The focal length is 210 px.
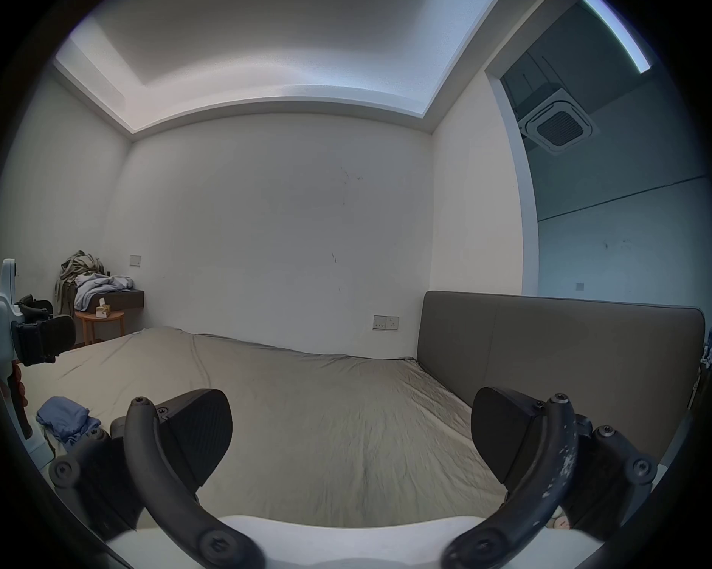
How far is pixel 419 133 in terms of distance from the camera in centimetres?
148.4

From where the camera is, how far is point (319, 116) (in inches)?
55.14

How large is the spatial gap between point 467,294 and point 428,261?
58.1cm

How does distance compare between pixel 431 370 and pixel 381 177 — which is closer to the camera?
pixel 431 370

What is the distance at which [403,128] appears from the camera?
1.469m

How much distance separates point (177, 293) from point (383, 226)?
5.352 ft

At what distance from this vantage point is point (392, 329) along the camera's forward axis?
1443mm

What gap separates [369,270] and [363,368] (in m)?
0.635

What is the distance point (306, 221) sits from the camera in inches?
54.66

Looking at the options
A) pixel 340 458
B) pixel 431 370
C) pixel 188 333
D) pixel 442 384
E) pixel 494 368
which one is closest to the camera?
pixel 340 458

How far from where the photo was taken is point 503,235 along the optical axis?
770 mm

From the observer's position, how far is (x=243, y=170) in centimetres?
133.8

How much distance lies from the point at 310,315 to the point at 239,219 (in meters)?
0.851

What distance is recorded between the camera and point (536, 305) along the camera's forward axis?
515 millimetres

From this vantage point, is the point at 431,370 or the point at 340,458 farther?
the point at 431,370

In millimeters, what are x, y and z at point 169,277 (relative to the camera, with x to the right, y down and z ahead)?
(-1463, -57, 1262)

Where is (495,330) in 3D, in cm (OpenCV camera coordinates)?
(52.7, 17.4, 68.6)

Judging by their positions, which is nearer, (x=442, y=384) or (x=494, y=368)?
(x=494, y=368)

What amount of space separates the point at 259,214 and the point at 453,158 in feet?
4.545

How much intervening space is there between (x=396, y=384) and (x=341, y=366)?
345mm

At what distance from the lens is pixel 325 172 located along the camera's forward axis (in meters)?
1.404

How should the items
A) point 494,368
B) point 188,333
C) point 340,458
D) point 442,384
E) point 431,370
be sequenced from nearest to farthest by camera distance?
point 340,458 < point 494,368 < point 442,384 < point 431,370 < point 188,333

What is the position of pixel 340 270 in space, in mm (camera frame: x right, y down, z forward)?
(-100, -94, 1410)
